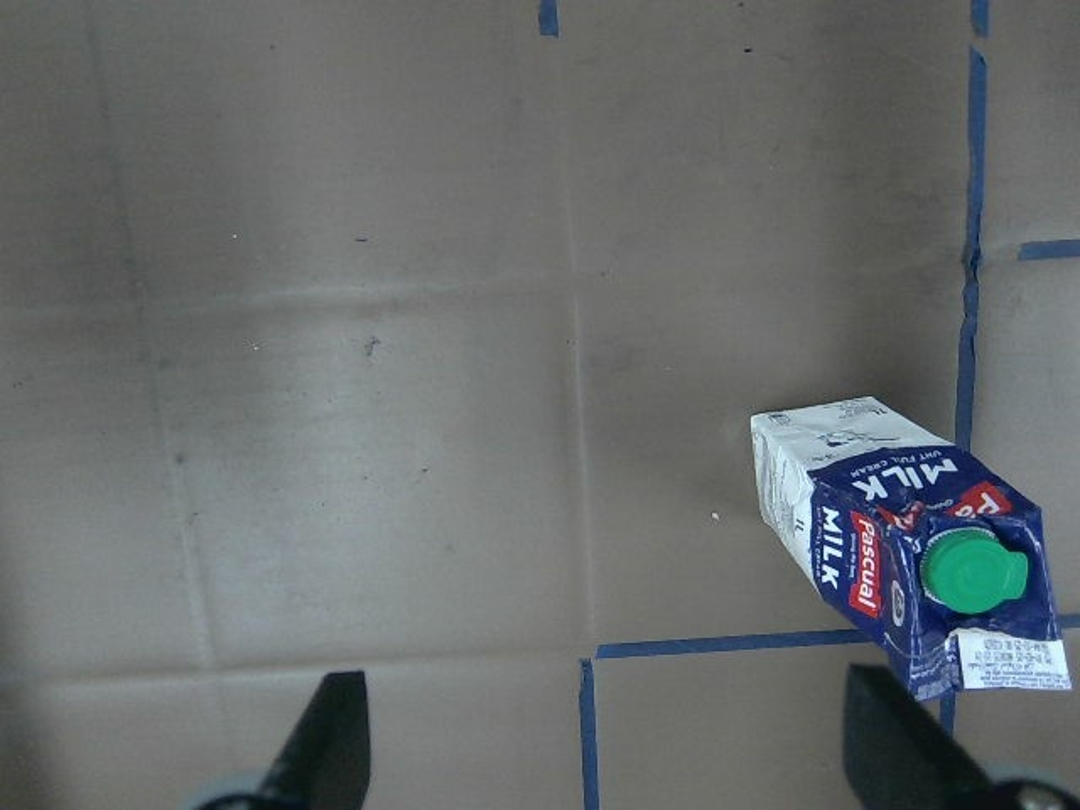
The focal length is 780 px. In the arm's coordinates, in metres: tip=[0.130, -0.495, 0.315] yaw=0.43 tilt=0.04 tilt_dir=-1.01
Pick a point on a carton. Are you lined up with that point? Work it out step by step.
Carton: at (893, 539)
Spot straight below the gripper: (564, 428)
Gap right in the image ≈ 0.123 m
Gap up in the image ≈ -0.017 m
Image right, in the arm's axes = (cos(yaw), sin(yaw)) = (cos(0.43), sin(0.43)) = (0.909, 0.417)
Image up, in the arm's axes = (-sin(yaw), cos(yaw)) = (-0.417, 0.909)
Move = gap right × image right + gap up × image up = 0.123 × (0.909, 0.417) + (-0.017) × (-0.417, 0.909) = (0.119, 0.036) m
New position = tip + move = (0.130, -0.495) + (0.119, 0.036) = (0.249, -0.459) m
Length of the move = √(0.119² + 0.036²) = 0.124 m
Lined up (within 0.02 m)? 0.124 ≥ 0.02, so no
